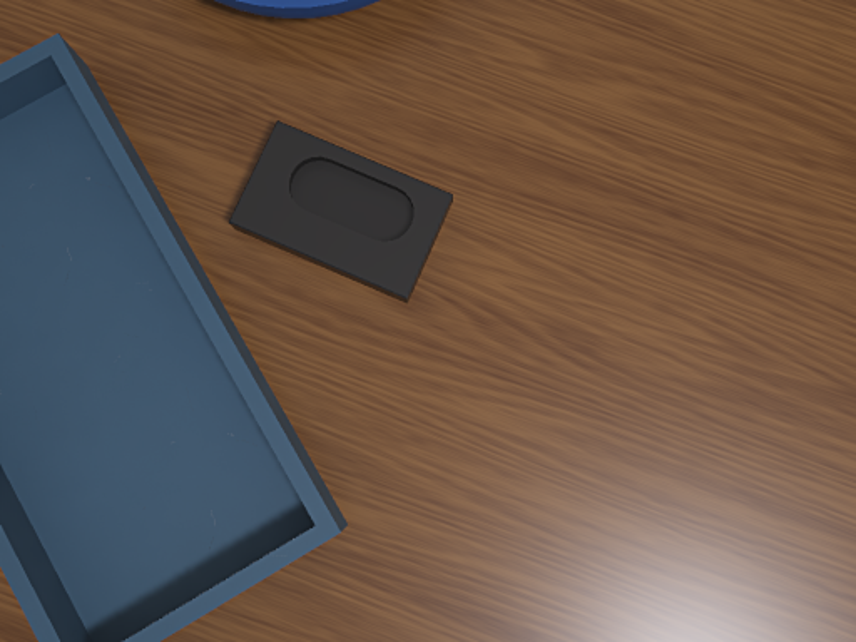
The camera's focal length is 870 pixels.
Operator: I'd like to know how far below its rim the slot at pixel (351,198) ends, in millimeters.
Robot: 4
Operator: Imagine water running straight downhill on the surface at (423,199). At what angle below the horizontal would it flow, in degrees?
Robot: 0
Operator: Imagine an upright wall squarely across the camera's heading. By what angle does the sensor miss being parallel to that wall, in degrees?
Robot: 82
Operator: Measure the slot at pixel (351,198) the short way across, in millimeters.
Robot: 20
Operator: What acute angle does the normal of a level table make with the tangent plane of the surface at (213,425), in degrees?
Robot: 90
